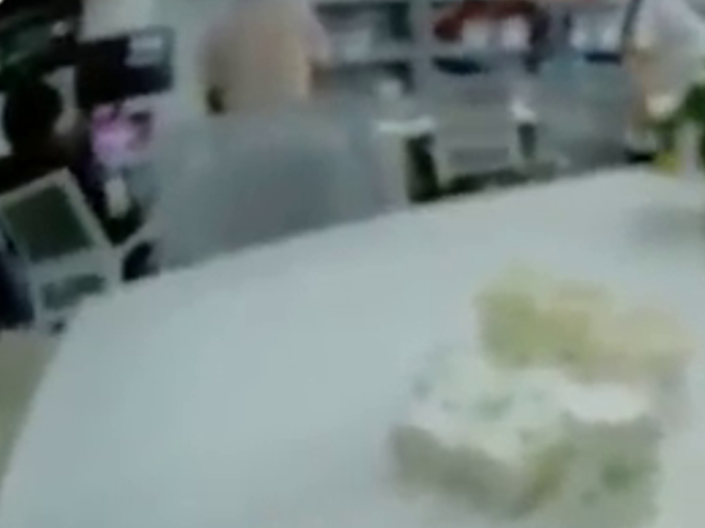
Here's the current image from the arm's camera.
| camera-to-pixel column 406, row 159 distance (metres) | 3.0 |
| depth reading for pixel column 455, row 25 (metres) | 5.3 |
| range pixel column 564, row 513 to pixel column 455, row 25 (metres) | 5.6 |
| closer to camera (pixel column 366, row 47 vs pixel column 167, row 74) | pixel column 167, row 74 |
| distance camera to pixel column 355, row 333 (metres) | 0.7 |
